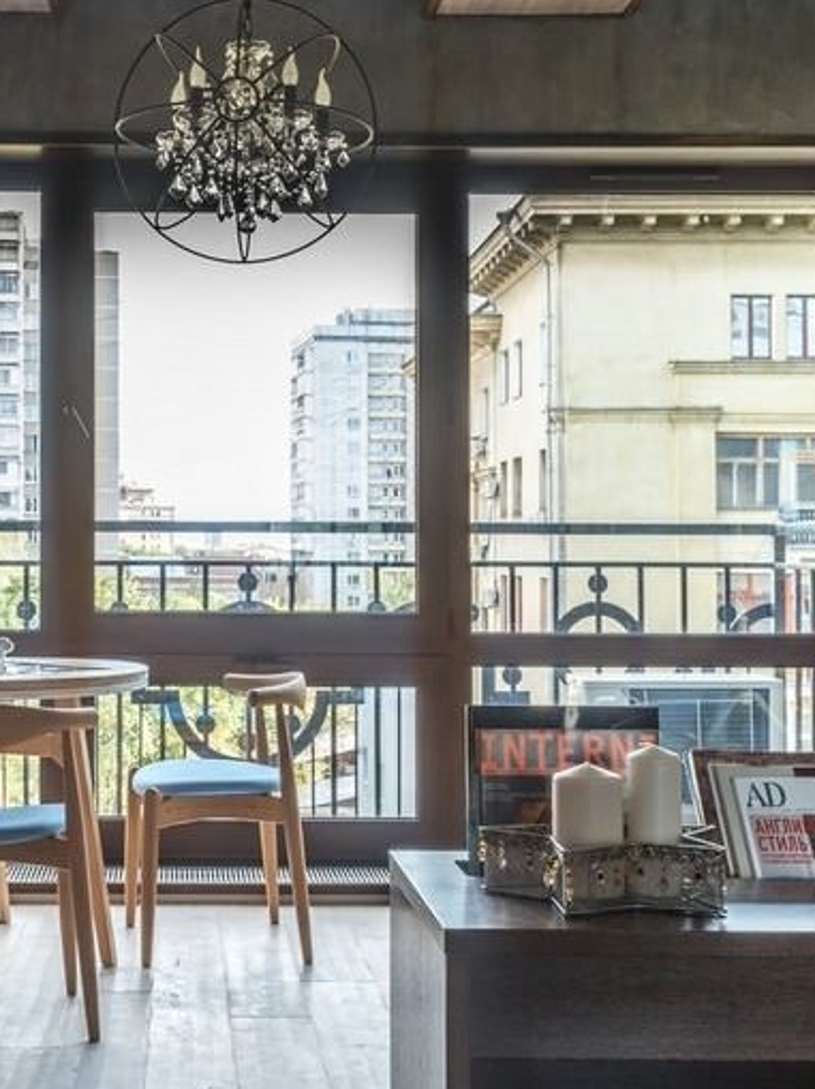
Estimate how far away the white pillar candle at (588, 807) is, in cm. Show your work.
Edge pixels: (588, 763), (588, 850)
Physical span ≈ 12.1 cm
Span in the image = 850 - 763 = 87 px
Focal length ≈ 2030 px
Distance from the camera = focal length · physical span / span in the image = 2030 · 12.1 / 87 = 282.3 cm
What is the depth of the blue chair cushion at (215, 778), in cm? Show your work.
Edge pixels: (130, 779), (280, 776)
Physical span ≈ 37.6 cm
Span in the image = √((280 - 130)² + (779 - 776)²) = 150 px
Distance from the camera = focal length · physical span / span in the image = 2030 · 37.6 / 150 = 508.9 cm
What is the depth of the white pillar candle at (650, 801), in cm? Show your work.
Edge pixels: (653, 745), (655, 845)
Physical span ≈ 14.1 cm
Span in the image = √((655 - 653)² + (845 - 745)²) = 100 px
Distance from the camera = focal length · physical span / span in the image = 2030 · 14.1 / 100 = 286.2 cm
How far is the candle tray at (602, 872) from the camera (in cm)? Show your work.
Edge pixels: (478, 866), (727, 883)
Physical span ≈ 34.4 cm
Span in the image = √((727 - 478)² + (883 - 866)²) = 250 px
Distance from the camera = focal length · physical span / span in the image = 2030 · 34.4 / 250 = 279.3 cm
